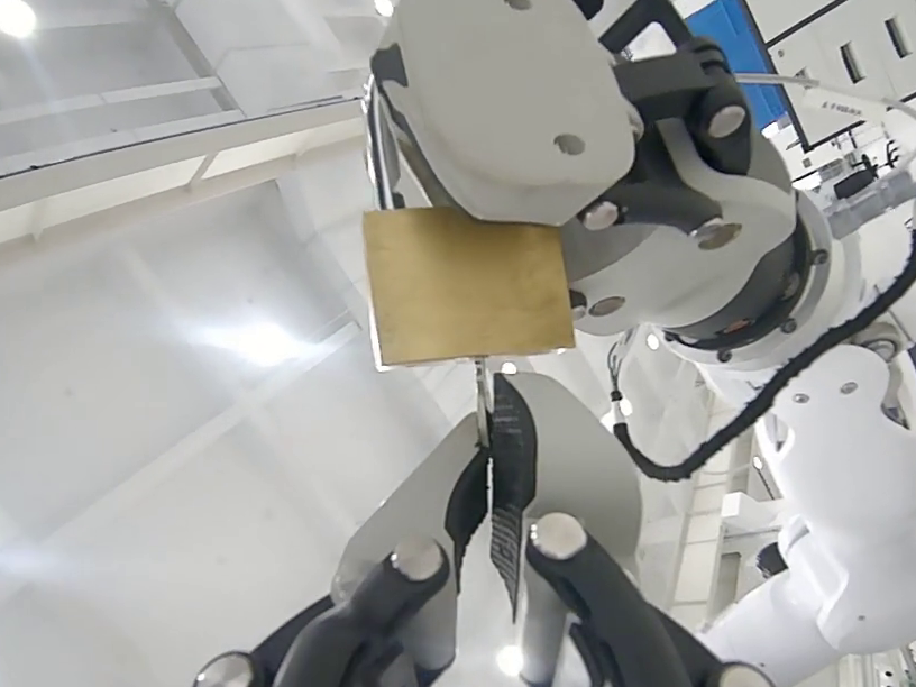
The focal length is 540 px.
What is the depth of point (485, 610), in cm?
372.0
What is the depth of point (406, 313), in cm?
11.8
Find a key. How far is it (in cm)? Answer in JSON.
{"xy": [484, 405], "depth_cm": 14.0}
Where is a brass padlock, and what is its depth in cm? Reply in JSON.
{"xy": [469, 286], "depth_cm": 12.0}
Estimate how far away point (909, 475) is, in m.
0.328
